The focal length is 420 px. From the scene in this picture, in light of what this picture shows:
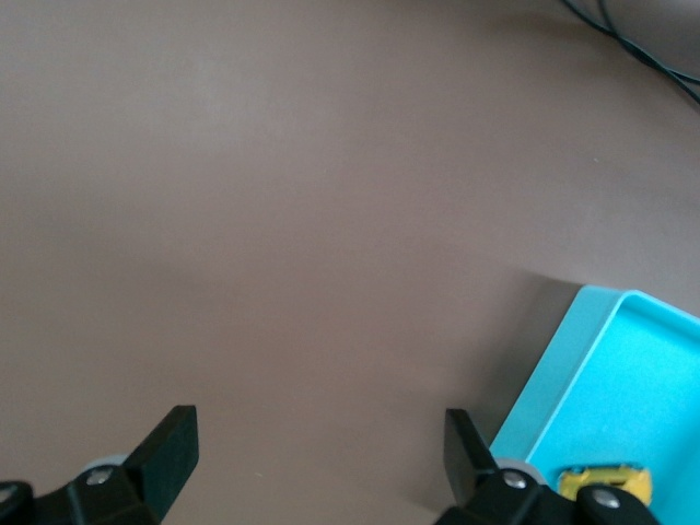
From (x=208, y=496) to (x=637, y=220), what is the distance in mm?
645

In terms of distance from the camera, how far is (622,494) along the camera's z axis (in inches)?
3.74

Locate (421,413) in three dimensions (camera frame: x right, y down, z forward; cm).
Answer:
(8.7, 18.9, 53.3)

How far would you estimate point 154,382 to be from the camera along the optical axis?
21.84 inches

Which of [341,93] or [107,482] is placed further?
[341,93]

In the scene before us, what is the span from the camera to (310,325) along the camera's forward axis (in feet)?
1.738

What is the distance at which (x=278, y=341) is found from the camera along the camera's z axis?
53.6cm

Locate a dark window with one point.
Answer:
[605, 482]

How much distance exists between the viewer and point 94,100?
0.516m

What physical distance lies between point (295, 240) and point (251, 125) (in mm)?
147

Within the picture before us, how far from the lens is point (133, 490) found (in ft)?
0.347

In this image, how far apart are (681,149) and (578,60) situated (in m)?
0.155

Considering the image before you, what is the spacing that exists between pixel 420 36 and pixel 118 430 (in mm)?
630

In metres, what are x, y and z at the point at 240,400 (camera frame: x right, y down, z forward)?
(-0.146, 0.178, 0.549)

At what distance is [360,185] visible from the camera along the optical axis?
505mm

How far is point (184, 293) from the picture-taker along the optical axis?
0.537 meters

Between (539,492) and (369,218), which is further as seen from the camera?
(369,218)

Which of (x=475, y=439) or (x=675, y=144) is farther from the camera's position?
(x=675, y=144)
